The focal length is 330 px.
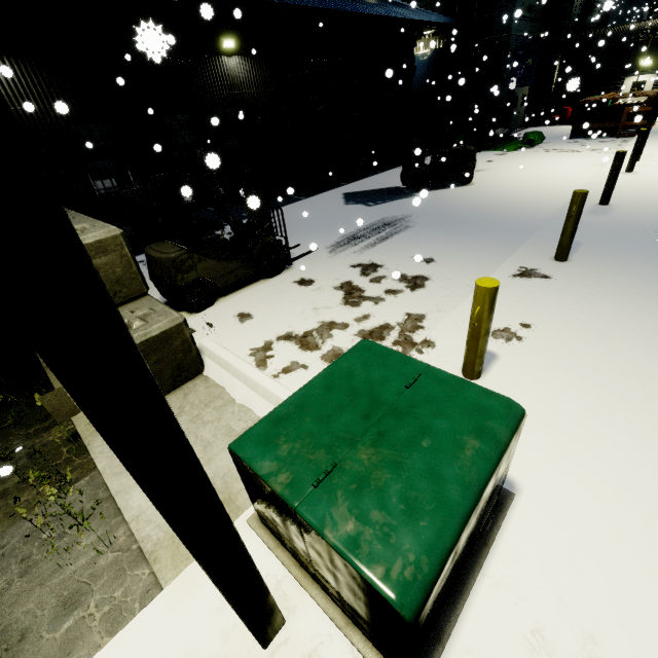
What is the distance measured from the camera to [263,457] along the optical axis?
192 cm

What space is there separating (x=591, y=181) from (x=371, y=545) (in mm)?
12753

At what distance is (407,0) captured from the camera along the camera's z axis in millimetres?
20578

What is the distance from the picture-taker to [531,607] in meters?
2.04

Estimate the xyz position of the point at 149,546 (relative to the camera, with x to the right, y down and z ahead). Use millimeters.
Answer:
(-1548, 1876, 2838)

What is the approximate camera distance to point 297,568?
7.54 feet

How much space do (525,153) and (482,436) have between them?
18761 millimetres

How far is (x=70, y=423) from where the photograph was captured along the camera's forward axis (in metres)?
4.90

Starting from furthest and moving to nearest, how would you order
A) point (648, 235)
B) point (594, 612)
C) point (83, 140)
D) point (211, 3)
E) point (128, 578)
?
1. point (83, 140)
2. point (211, 3)
3. point (648, 235)
4. point (128, 578)
5. point (594, 612)

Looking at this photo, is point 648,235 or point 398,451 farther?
point 648,235

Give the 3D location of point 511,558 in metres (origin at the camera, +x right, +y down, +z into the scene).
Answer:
(1.25, 1.58, 2.26)

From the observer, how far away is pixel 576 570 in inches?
85.3

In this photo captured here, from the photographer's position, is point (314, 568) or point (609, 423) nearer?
point (314, 568)

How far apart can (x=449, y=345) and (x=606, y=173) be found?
36.4ft

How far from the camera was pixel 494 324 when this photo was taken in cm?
448

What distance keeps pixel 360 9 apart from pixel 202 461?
16792 millimetres

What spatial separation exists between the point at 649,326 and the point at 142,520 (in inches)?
240

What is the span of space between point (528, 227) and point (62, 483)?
9777mm

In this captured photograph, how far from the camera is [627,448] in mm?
2816

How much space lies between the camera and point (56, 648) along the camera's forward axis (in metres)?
2.58

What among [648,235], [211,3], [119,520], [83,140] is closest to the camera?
[119,520]

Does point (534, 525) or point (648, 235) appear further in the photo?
point (648, 235)

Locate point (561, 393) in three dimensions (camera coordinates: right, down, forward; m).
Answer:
(2.39, 0.66, 3.38)
